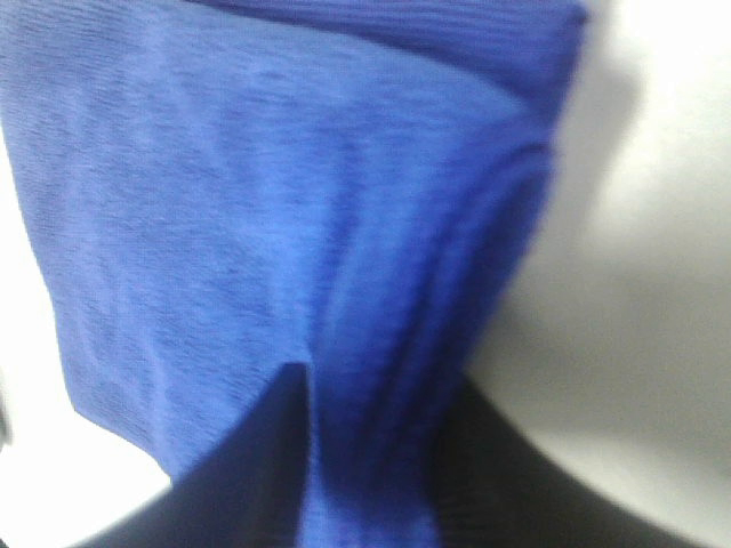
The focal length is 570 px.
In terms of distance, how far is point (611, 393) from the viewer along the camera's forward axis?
0.099 metres

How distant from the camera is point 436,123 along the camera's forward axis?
3.54 inches

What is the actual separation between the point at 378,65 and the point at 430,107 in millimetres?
12

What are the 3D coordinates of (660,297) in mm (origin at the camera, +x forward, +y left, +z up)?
(89, -46, -7)

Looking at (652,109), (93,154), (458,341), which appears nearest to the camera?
(652,109)

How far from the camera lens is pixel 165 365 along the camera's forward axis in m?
0.165

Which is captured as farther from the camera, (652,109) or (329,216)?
(329,216)

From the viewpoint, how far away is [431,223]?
94mm

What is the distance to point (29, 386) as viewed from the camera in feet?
0.973

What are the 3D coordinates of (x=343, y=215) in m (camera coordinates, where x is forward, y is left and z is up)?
(0.105, 0.004, 0.007)

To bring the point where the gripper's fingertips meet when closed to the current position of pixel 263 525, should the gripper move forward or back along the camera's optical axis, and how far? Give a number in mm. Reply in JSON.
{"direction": "back", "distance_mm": 32}

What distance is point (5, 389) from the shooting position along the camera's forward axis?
0.325 metres

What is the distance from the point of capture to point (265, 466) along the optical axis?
0.292 ft

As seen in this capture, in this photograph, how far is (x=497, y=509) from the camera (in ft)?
0.284

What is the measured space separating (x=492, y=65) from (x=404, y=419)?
0.206 feet

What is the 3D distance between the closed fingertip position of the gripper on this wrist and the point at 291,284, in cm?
2.9

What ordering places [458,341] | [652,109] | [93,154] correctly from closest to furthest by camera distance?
[652,109] → [458,341] → [93,154]

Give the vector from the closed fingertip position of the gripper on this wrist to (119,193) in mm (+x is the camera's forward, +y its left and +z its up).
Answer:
(34, 66, 48)

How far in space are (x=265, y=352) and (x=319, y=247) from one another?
1.47 inches

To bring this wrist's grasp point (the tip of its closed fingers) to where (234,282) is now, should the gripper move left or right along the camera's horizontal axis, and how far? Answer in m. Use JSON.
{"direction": "left", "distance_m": 0.032}

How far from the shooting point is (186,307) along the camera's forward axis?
5.93 inches

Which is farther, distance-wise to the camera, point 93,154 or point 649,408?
point 93,154

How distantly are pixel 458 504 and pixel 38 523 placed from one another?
393 mm

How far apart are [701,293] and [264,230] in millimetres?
81

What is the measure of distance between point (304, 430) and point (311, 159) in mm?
51

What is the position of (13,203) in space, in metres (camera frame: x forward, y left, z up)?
(0.228, 0.139, 0.020)
